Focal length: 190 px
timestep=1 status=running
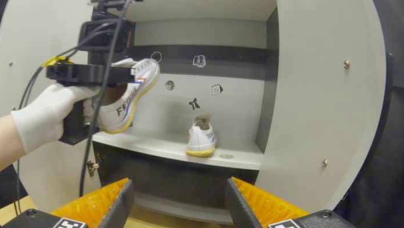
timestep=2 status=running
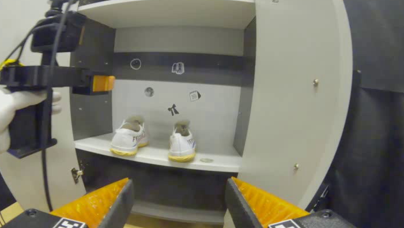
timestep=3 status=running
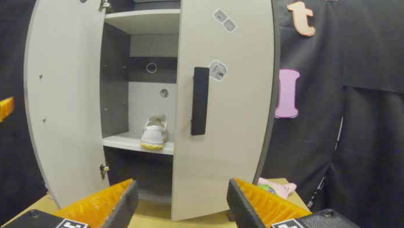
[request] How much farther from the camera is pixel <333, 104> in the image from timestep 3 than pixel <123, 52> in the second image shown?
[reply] 35.2 centimetres.
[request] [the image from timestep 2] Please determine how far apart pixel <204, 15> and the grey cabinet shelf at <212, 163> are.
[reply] Around 46.4 centimetres.
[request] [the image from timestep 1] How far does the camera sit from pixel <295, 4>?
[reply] Around 20.9 centimetres.
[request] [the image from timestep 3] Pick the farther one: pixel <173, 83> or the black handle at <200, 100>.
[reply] Pixel <173, 83>.
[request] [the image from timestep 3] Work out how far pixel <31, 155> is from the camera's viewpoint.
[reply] Around 55.7 centimetres.
